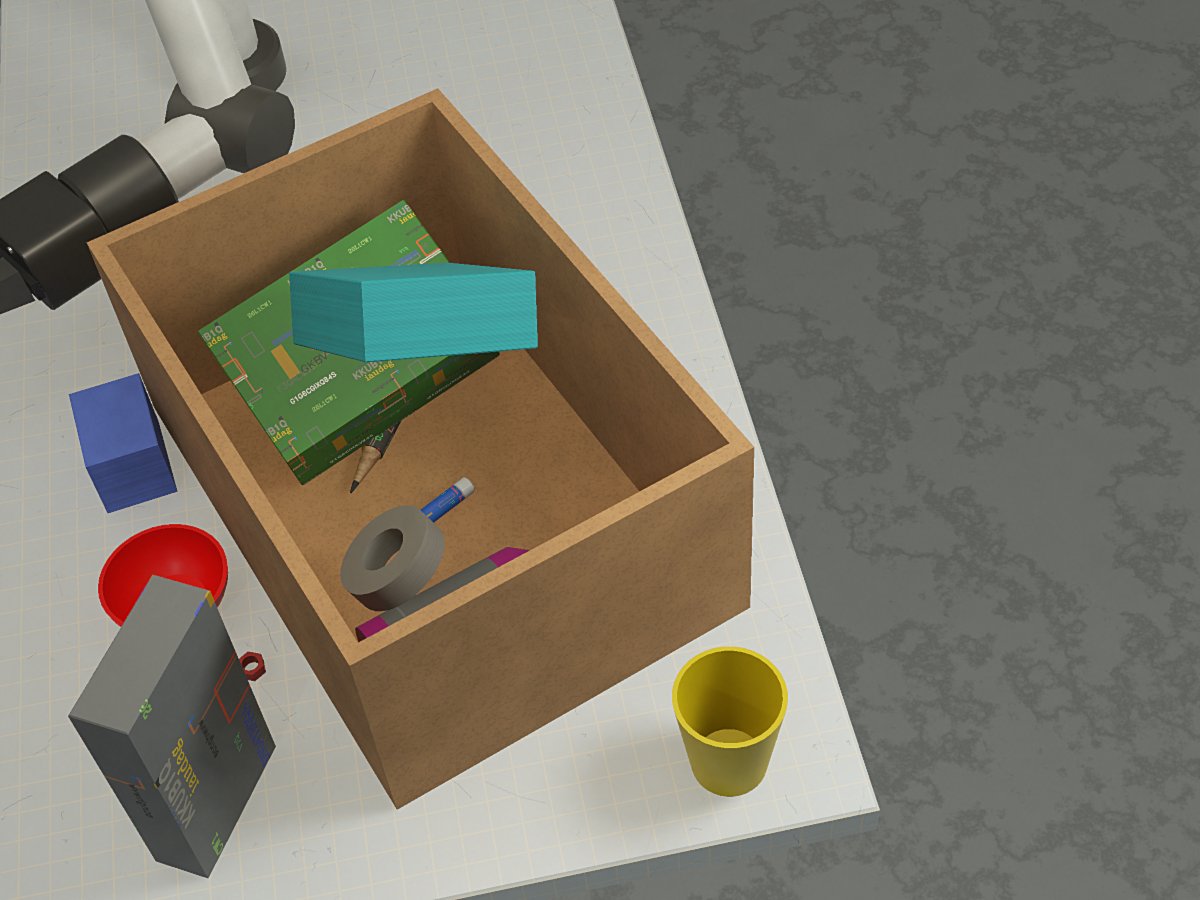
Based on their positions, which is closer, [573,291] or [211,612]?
[211,612]

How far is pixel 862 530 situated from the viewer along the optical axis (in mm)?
2043

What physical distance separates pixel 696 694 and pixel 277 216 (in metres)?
0.439

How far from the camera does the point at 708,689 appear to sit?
103.3cm

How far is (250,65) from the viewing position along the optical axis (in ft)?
4.698

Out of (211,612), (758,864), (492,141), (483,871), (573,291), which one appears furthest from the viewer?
(758,864)

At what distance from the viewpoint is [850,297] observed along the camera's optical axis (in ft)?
7.449

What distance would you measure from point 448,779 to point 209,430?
256 millimetres

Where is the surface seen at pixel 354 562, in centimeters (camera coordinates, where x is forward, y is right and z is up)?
(108.4, -15.4, -7.0)

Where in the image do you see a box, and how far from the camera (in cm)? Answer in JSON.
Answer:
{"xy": [122, 443], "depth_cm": 116.6}

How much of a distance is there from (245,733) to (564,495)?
278 millimetres

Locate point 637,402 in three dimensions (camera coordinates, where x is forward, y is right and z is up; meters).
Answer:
(1.100, 0.024, 0.030)

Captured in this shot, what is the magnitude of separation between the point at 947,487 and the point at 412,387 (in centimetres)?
106.4

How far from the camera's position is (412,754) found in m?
1.013

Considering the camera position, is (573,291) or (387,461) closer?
(573,291)

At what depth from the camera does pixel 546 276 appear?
1144 millimetres

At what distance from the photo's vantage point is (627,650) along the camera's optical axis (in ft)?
3.514

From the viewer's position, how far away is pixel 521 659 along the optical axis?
1.008m
